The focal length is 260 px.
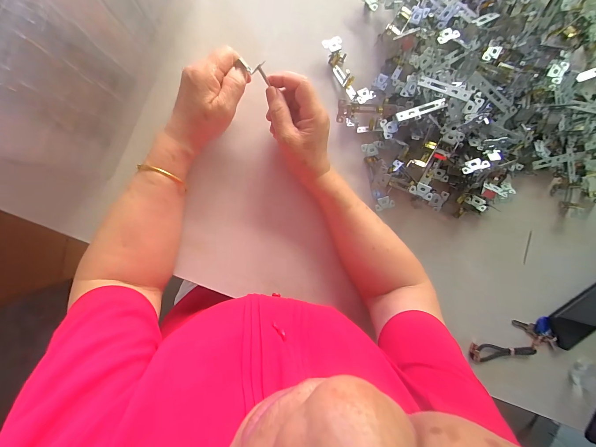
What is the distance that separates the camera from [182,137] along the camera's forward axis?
31.7cm

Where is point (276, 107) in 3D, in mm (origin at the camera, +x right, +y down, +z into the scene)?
(-26, -143, 317)

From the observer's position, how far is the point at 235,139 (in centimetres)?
37.6

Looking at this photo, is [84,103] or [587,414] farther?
[587,414]

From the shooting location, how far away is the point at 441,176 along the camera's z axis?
16.37 inches

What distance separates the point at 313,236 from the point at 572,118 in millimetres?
500

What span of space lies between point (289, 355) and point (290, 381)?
0.092 feet

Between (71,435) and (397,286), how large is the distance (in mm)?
352

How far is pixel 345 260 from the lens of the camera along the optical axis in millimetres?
397

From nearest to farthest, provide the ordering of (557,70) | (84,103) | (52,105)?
1. (52,105)
2. (84,103)
3. (557,70)

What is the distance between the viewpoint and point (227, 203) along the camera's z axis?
1.301ft

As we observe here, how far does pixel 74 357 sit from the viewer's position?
8.79 inches

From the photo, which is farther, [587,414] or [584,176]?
[587,414]

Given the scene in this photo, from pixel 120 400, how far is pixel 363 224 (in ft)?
1.020

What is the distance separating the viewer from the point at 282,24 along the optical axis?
0.389 metres

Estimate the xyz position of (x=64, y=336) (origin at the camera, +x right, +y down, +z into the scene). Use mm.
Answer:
(-226, 109, 249)

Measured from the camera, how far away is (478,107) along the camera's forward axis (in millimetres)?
350

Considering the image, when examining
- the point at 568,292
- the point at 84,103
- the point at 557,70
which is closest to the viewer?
the point at 84,103

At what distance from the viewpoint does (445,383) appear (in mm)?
241

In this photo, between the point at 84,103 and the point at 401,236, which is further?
the point at 401,236

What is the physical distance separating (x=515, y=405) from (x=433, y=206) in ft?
1.452

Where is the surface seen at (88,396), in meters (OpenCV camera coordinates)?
(-0.156, 0.129, 0.192)

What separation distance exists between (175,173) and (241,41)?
9.00 inches
